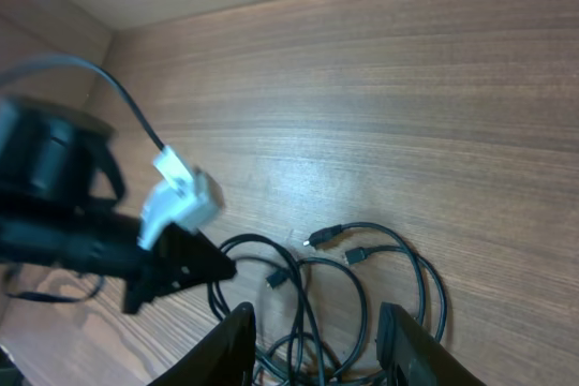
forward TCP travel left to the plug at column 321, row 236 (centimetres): 28.5
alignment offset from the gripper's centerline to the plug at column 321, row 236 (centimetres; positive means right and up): -0.2, -15.0
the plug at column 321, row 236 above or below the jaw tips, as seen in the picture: above
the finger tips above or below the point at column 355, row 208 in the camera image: below
